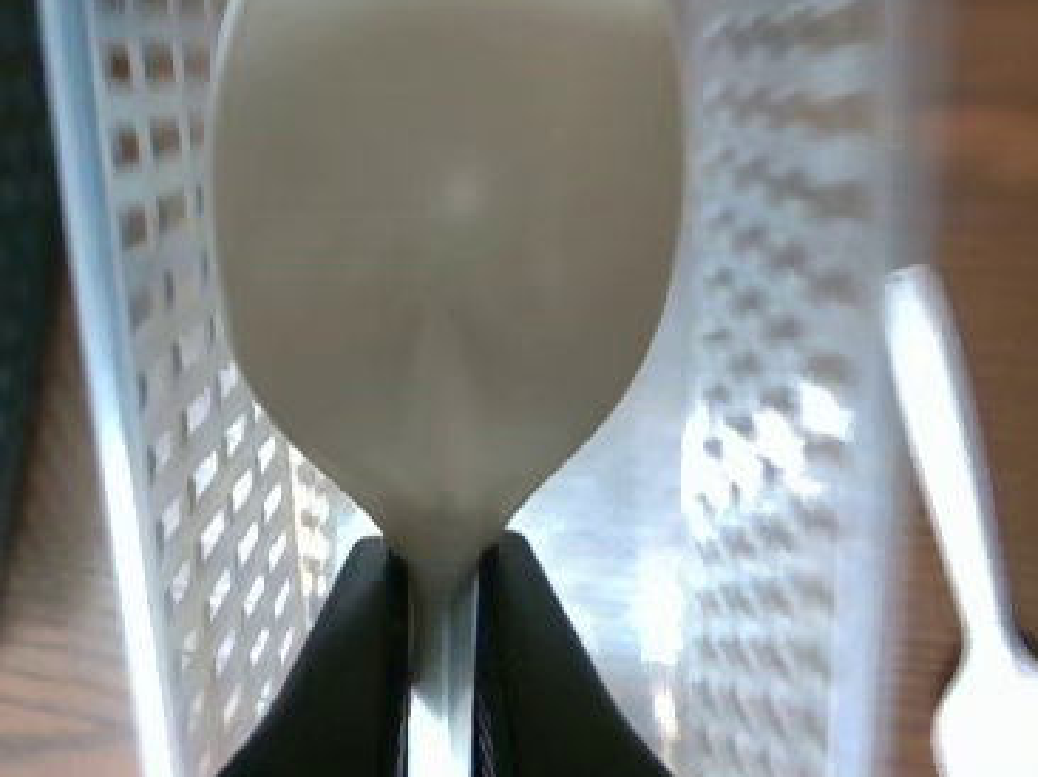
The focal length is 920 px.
Prompt: For a person standing where the camera is and facing the same way, which hand, left or right, is nearer to the white handle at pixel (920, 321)?
Response: right

Prompt: If the camera had to face the white handle squarely, which way would it rotate, left or right?
Response: right

